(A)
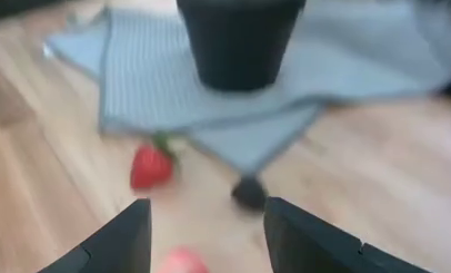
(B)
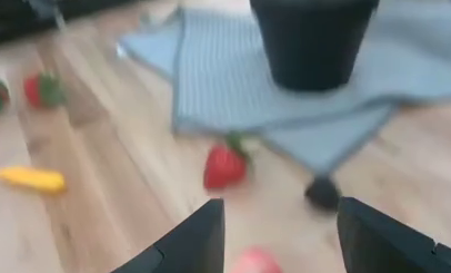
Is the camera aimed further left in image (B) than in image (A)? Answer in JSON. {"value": "yes"}
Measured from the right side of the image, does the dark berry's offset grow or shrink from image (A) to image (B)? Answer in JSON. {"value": "shrink"}
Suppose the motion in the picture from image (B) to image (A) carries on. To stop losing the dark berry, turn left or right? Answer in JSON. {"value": "left"}
